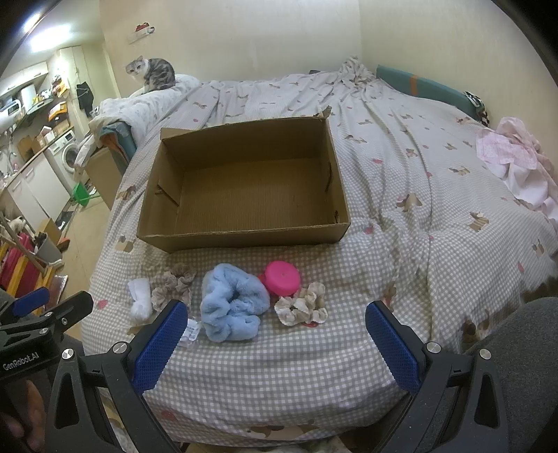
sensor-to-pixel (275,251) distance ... 0.297 metres
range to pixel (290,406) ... 0.172 metres
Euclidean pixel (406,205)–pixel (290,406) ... 0.352 metres
